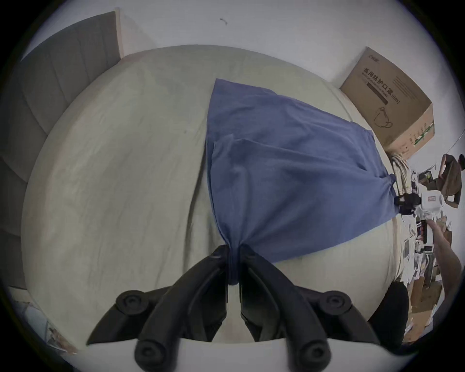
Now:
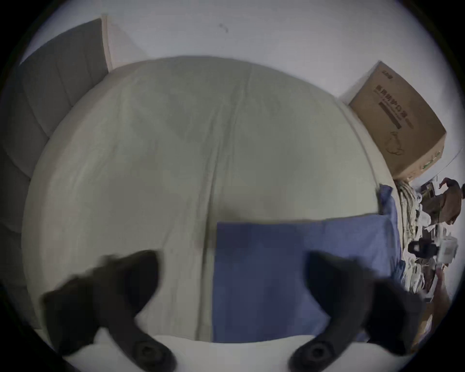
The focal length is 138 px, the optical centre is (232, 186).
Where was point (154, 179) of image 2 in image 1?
[176, 99]
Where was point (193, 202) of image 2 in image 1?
[201, 107]
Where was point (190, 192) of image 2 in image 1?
[200, 104]
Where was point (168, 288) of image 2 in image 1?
[175, 150]
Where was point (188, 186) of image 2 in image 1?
[199, 101]
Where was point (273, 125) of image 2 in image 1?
[259, 83]
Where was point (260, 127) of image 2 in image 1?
[249, 82]
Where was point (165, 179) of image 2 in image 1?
[183, 99]
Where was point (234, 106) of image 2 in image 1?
[231, 73]
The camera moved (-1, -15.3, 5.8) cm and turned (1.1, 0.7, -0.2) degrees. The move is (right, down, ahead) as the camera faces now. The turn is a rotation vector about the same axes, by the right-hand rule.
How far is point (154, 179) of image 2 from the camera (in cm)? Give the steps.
Same point in image 1: (176, 99)
Lens distortion: too large to triangulate
Depth by eye ≈ 15.9 cm
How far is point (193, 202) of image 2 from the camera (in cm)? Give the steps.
Same point in image 1: (201, 107)
Lens distortion: too large to triangulate
Depth by eye ≈ 15.7 cm
